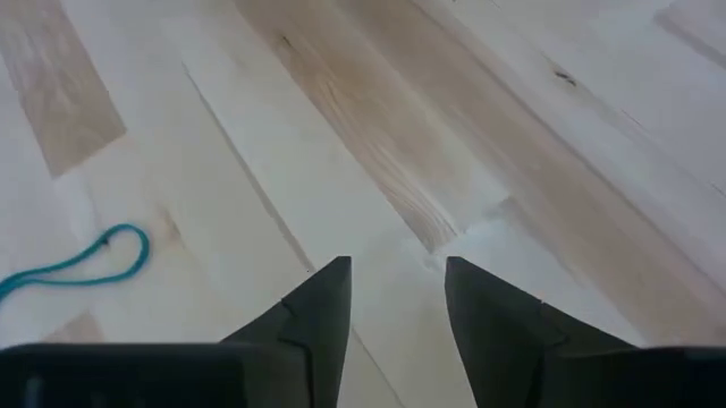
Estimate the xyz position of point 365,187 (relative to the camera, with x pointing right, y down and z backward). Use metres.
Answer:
(0.000, -0.009, -0.170)

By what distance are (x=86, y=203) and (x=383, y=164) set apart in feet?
0.499

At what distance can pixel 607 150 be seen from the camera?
0.527ft

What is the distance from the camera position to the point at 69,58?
21.7 centimetres

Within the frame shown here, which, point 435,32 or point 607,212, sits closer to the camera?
point 607,212

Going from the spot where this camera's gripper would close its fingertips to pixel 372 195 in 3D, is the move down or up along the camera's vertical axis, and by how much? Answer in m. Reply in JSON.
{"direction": "up", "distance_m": 0.024}

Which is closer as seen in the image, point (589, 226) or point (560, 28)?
point (589, 226)

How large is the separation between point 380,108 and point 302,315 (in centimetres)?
13.3

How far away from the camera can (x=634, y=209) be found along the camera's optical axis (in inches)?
5.98

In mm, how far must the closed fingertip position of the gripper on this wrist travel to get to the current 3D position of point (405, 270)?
48

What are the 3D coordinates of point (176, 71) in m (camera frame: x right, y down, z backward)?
(-0.105, -0.076, -0.204)

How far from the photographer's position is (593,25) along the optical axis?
180mm

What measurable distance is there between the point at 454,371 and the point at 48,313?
185mm

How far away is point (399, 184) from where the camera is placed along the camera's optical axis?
16.8 centimetres

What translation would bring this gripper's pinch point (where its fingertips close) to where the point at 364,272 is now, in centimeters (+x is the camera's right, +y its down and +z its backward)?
(-1.1, 0.9, -4.9)

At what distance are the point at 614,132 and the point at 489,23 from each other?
0.081 meters

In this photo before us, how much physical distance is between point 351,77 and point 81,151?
0.491 ft

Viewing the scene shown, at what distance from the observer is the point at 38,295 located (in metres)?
0.174

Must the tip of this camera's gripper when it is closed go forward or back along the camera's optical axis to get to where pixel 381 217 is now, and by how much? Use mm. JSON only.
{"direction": "forward", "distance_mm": 55}

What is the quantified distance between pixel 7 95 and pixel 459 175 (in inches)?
10.30

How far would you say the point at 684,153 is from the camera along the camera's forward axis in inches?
6.13

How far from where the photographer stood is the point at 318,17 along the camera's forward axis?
0.203m

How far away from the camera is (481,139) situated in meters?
0.169

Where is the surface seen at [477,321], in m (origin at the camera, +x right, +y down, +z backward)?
(0.025, 0.026, -0.083)
